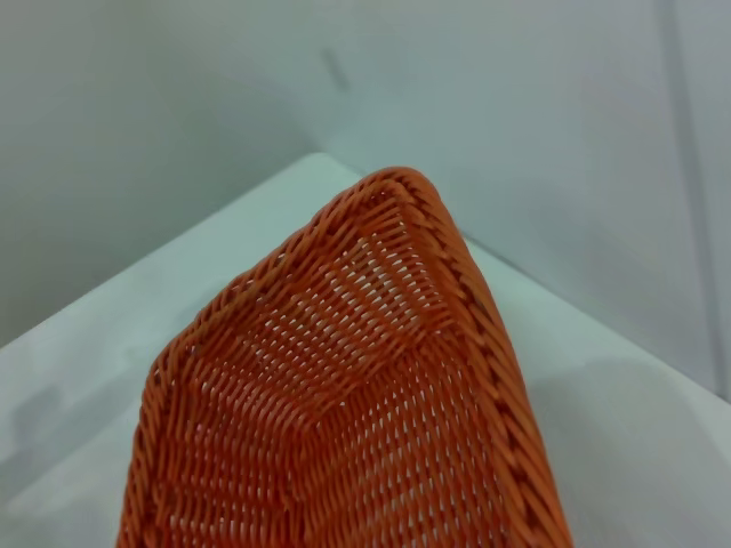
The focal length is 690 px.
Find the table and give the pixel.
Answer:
(173,275)

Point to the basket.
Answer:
(355, 424)

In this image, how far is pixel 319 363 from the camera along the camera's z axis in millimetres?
514
